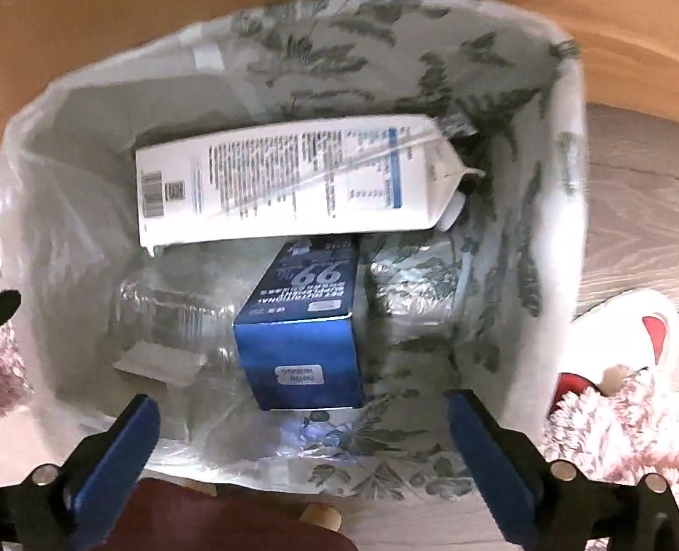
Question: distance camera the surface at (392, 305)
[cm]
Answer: 30.3 cm

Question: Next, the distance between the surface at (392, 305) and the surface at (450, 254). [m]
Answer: 0.063 m

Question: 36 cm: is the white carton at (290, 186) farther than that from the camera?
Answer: no

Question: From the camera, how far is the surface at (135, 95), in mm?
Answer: 169 mm

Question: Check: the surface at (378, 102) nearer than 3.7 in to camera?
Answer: no

